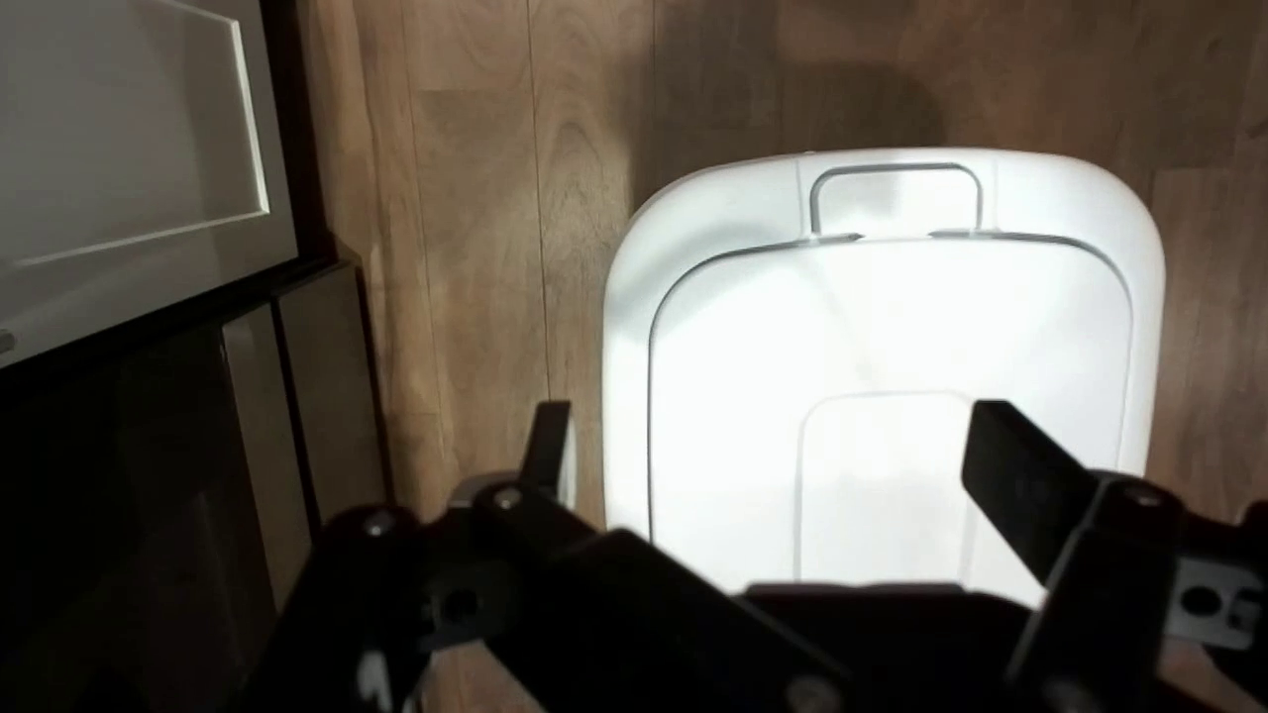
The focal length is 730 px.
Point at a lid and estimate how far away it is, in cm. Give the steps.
Location: (752, 326)
Edges: (604, 359), (1155, 385)
Apparent span = sqrt((1155 - 604)**2 + (385 - 359)**2) = 552 px
Real span ~ 30.7 cm
Depth = focal length * real span / apparent span = 730 * 30.7 / 552 = 40.6 cm
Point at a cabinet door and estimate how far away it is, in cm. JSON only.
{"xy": [129, 149], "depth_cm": 54.6}
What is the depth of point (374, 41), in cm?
88.0
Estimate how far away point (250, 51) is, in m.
0.727
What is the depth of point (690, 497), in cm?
41.4
